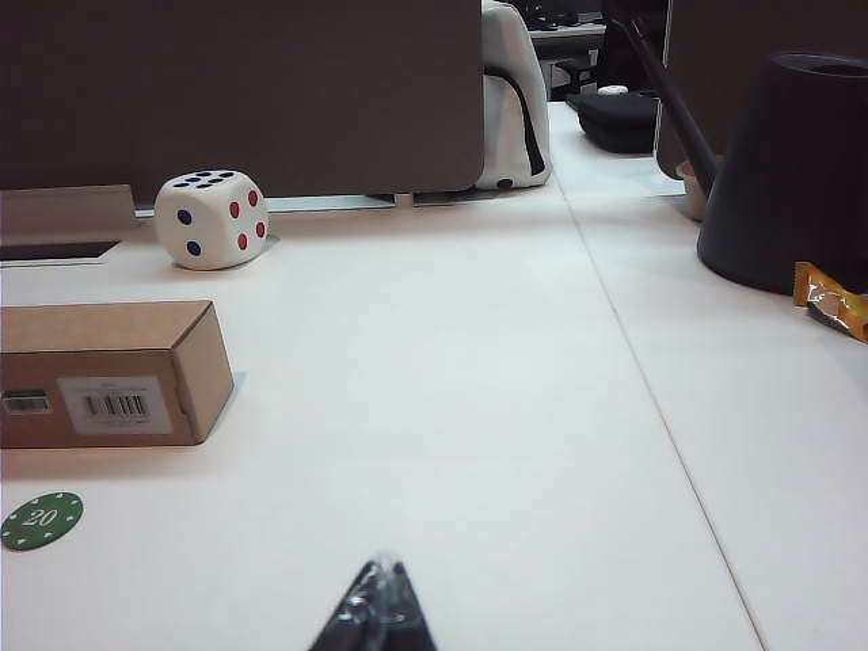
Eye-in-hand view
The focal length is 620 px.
Compared with the jaws, is the green chip at (41, 518) on the left or the right?
left
How far away is the box at (110, 373) from the hand's fingertips (inches)? Just the number.
12.3
how much further does the gripper need to advance to be level with the green chip at (41, 518)
Report lengths in inches. Just the number.
6.1
